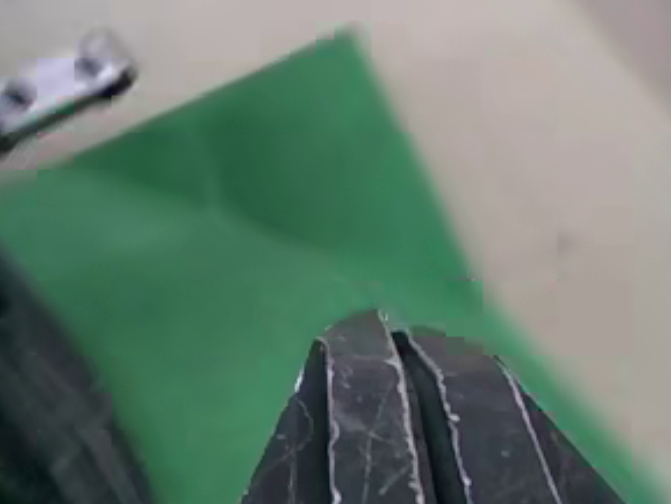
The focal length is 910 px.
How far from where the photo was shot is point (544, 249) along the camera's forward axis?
0.737 feet

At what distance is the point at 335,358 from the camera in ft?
0.262

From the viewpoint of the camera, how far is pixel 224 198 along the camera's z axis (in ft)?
0.698

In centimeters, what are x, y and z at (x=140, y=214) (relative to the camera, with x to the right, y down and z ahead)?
(-4.4, -0.8, 20.6)

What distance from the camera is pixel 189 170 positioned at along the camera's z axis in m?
0.214

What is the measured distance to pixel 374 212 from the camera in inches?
8.60

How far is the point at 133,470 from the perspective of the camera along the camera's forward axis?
16.6 cm

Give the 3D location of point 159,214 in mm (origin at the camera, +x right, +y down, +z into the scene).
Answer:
(-40, -9, 207)

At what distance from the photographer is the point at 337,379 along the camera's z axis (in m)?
0.077

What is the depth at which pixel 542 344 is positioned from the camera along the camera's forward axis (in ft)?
0.689

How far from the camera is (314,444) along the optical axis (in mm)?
71

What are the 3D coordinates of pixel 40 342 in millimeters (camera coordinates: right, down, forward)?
(-52, 16, 159)
